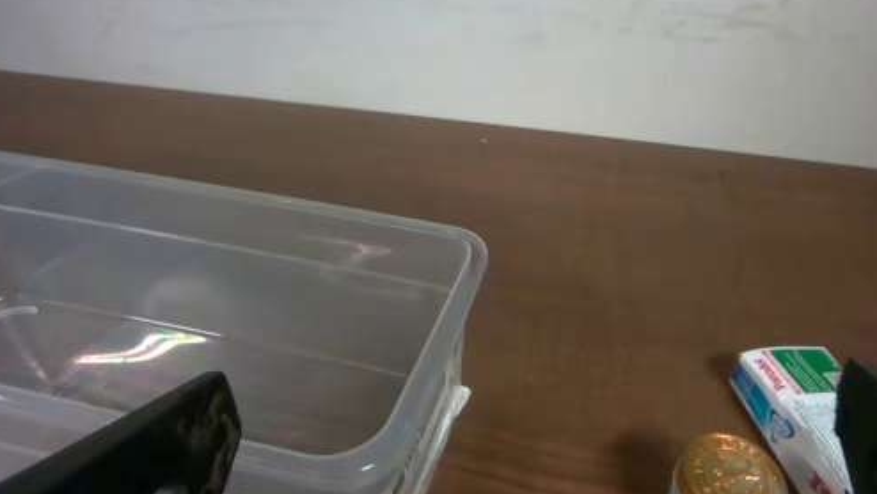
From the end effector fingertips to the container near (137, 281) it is 0.322 m.
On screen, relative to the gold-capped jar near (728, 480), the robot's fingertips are higher.
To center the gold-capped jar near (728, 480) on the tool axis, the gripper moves 0.082 m to the right and 0.121 m down.
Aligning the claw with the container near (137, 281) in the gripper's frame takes 0.219 m to the left and 0.114 m down.
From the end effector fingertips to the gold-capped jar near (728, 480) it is 0.168 m.
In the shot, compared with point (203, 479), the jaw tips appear higher.
